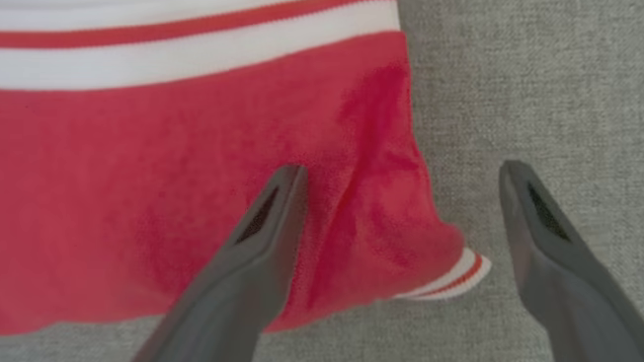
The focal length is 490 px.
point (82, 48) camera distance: 13cm
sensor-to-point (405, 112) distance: 11cm
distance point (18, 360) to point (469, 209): 12cm
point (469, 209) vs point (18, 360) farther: point (18, 360)
